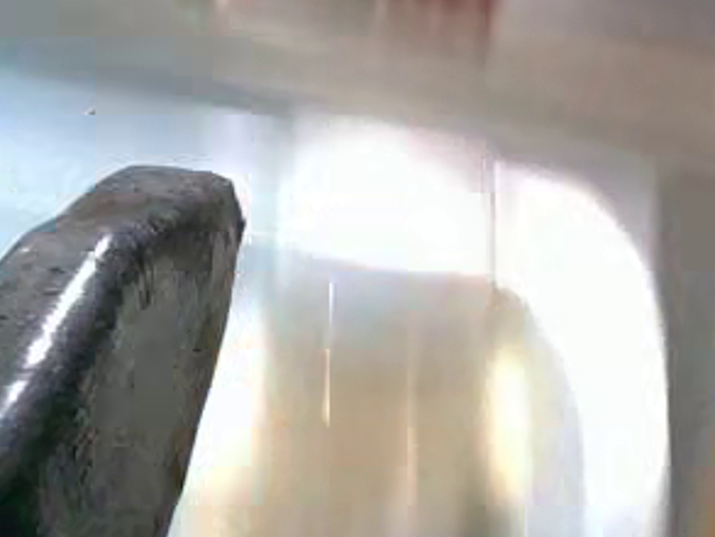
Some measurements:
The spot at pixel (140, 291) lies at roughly 0.08 metres from the camera.
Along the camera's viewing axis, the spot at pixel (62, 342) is 0.07 metres out.
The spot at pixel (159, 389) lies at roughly 0.08 metres from the camera.
